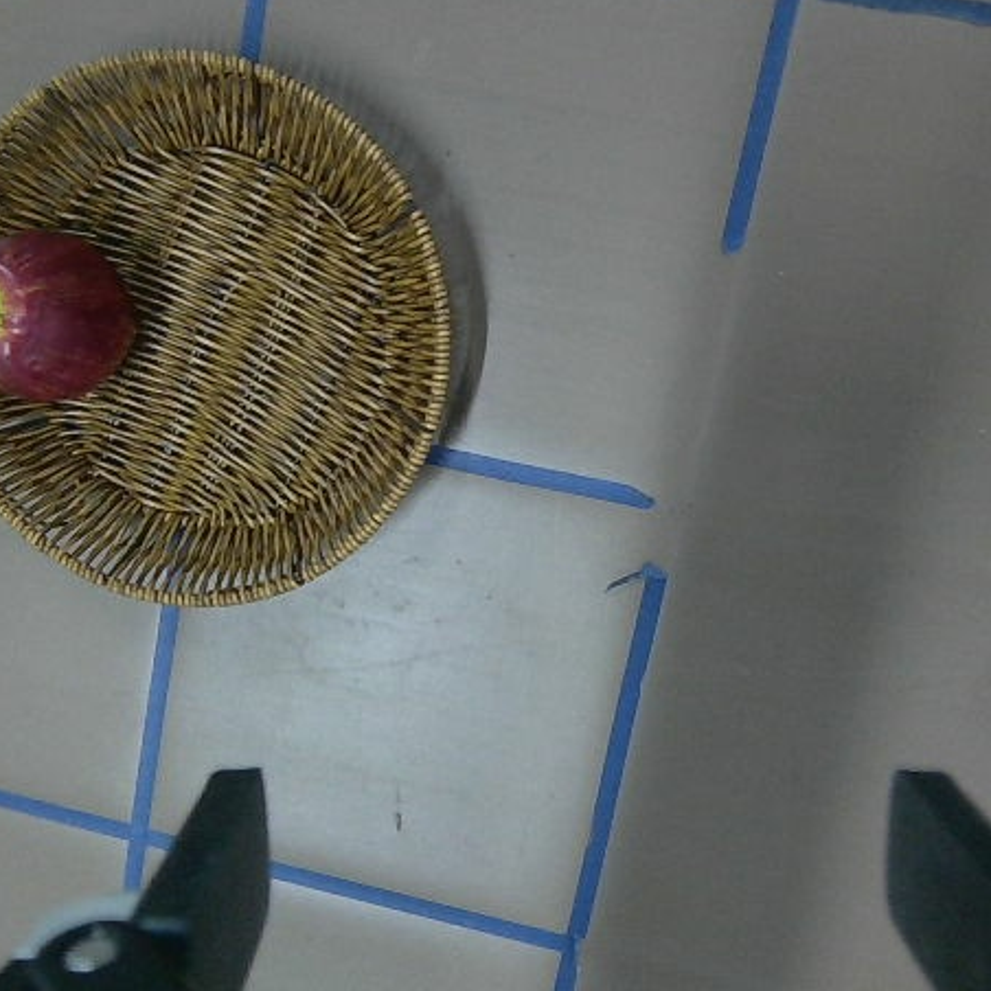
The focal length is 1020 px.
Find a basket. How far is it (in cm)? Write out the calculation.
Pixel: (264, 422)
Endpoints: (188, 51), (188, 604)
Span in the image = 604 − 51 = 553 px
Real span ≈ 24.8 cm
Depth = focal length × real span / span in the image = 1020 × 24.8 / 553 = 45.7 cm
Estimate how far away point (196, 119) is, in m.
0.471
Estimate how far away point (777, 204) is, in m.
0.459
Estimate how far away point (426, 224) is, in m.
0.439
